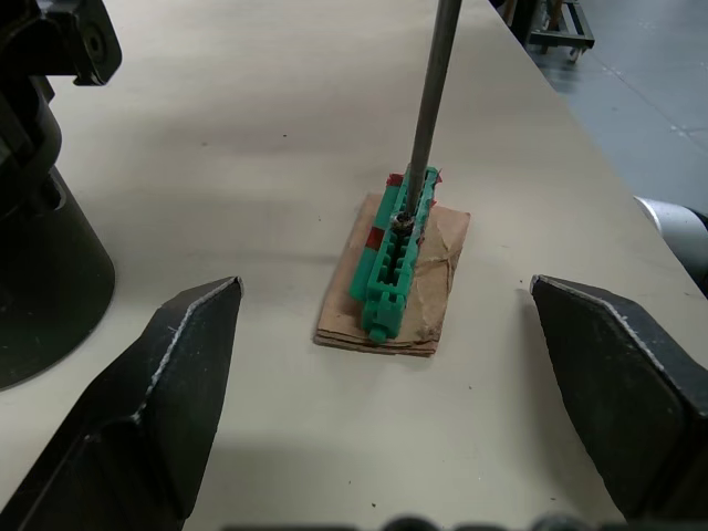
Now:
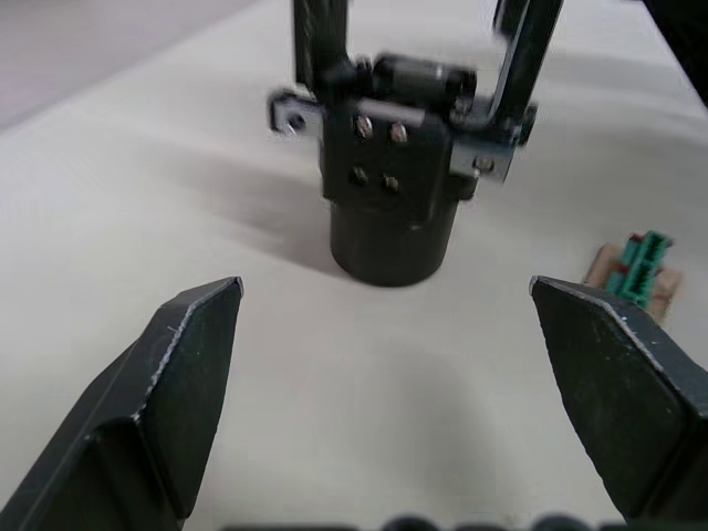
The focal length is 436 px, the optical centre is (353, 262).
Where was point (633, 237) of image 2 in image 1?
[391, 180]
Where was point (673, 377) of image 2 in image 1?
on the gripper
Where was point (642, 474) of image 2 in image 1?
on the gripper
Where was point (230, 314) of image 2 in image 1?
on the gripper
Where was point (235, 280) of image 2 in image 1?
on the gripper
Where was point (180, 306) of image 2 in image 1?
on the gripper
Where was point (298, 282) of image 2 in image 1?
out of view
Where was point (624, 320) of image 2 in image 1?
on the gripper
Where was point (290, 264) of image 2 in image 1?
out of view
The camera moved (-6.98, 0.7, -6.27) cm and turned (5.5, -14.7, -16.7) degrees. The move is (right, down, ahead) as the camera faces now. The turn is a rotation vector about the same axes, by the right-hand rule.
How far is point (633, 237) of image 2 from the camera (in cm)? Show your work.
Match in image 1: (391, 180)
Lens distortion: small
With the camera's turn undone = (391, 180) rotated by (-5.5, 14.7, 16.7) degrees = (524, 250)
Parallax in x = 524 − 633 = -109 px
Pixels from centre = 524 − 353 = 171 px
Depth = (focal length × move right − pixels from centre × move ahead) ÷ parallax = (436 × (-6.98) − 171 × (-6.27)) ÷ (-109) = (-3043.28 − (-1072.17)) ÷ (-109) = -1971.11 ÷ (-109) = 18.1 cm
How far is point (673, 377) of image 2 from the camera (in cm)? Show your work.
Match in image 1: it moves with the camera, so can't triangulate
Depth ≈ 6.1 cm
